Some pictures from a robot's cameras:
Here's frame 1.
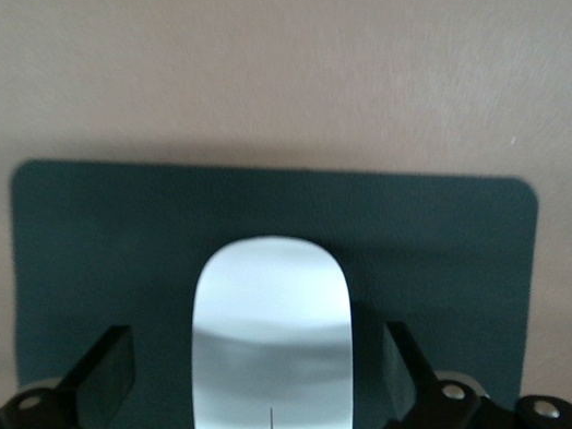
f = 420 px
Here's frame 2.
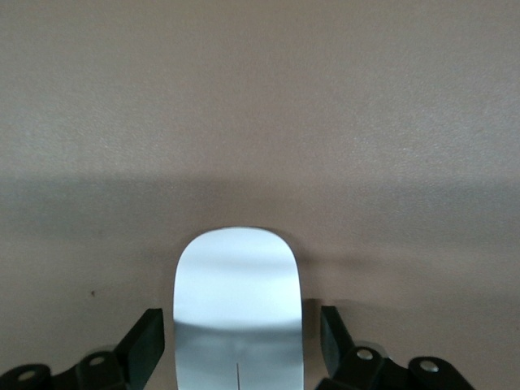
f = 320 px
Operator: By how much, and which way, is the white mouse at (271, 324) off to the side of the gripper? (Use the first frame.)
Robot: 0.5 cm right.
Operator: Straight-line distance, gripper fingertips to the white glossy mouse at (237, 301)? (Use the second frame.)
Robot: 2.9 cm.
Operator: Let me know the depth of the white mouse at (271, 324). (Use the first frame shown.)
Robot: 15.2 cm.
